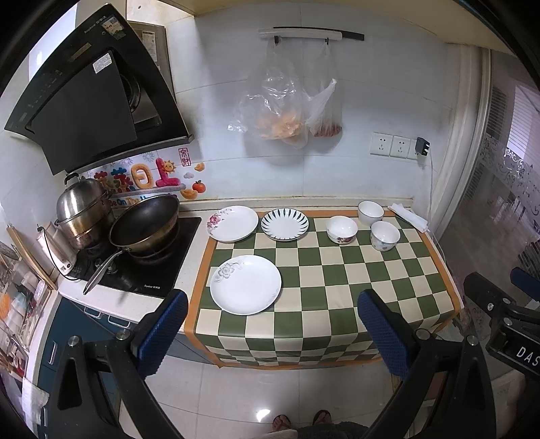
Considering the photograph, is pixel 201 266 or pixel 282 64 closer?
pixel 282 64

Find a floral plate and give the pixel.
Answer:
(232, 224)

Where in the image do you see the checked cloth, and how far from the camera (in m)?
(338, 280), 0.601 m

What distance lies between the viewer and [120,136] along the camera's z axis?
17.76 inches

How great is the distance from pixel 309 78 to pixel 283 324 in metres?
0.716

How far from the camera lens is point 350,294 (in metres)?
0.562

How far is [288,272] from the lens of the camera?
25.12 inches

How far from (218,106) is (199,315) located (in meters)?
0.676

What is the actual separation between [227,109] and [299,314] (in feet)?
2.261

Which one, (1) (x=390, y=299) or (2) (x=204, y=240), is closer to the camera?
(1) (x=390, y=299)

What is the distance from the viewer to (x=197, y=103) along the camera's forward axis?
59.9cm

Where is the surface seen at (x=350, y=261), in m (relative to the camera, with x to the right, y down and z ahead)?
(0.256, 0.107, 0.652)

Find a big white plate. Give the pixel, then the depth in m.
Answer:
[245, 284], 0.611 m

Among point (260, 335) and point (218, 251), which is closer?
point (260, 335)

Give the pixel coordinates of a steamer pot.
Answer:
(83, 209)

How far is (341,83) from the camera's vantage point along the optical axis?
538 millimetres

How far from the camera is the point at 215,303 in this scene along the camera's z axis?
53.8 centimetres

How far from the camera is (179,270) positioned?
65.6cm

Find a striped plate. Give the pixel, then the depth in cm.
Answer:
[284,225], 80.1 cm

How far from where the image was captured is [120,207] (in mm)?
919

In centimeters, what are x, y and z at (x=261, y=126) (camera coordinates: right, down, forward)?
(-3.4, -29.7, 55.0)

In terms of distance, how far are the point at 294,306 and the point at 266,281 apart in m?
0.119

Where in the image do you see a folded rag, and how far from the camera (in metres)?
(407, 216), 0.772 metres
